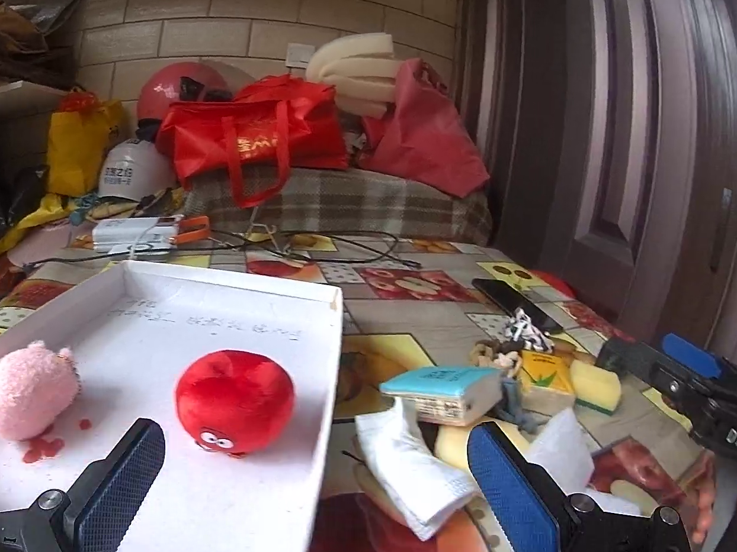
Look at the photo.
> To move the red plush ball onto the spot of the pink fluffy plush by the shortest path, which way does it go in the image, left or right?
left
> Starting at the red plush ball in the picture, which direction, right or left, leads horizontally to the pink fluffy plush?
left
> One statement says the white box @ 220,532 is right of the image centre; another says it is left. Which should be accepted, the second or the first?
the second
